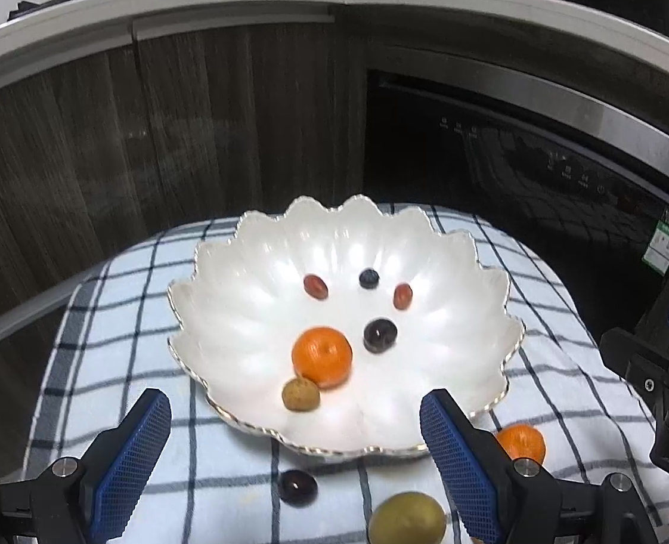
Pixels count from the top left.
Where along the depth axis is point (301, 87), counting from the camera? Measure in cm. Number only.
58.3

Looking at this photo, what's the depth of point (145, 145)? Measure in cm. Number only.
44.8

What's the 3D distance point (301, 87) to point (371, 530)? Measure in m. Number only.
0.628

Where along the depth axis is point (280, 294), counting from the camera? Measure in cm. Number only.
36.1

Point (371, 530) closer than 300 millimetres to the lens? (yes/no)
Yes.

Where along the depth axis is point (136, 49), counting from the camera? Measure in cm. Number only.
36.7

